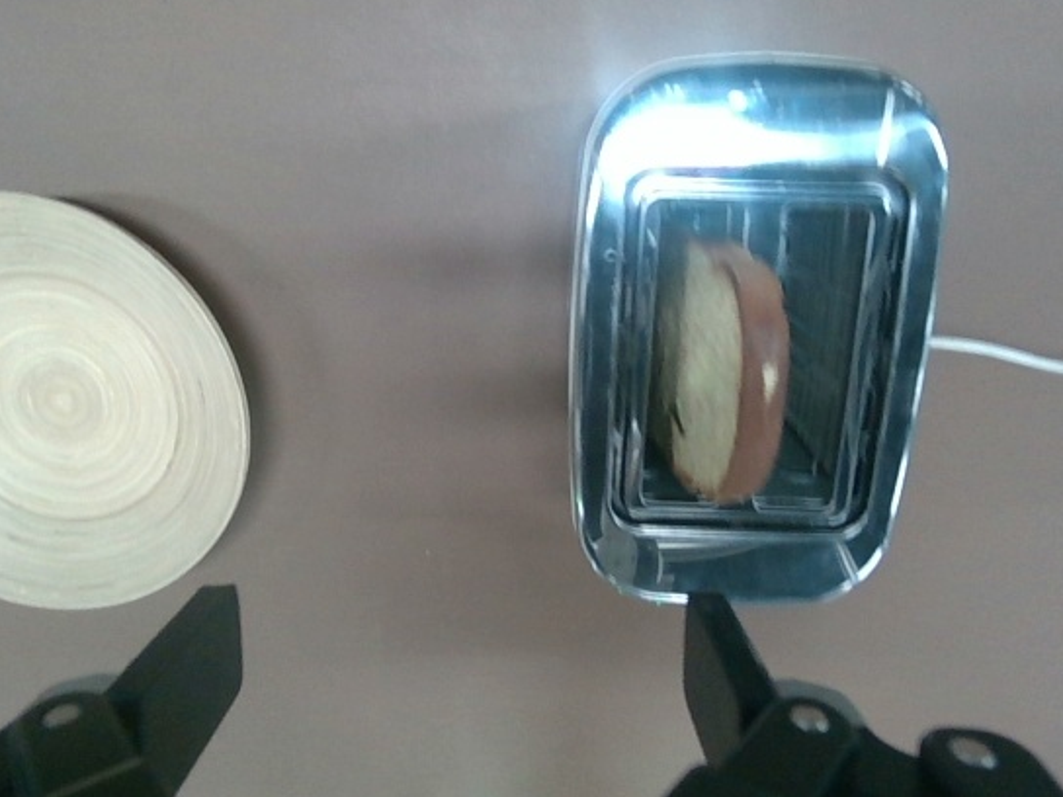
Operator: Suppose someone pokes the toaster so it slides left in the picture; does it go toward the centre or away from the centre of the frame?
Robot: toward the centre
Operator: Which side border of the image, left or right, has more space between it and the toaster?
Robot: left
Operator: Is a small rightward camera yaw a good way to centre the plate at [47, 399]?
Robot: no
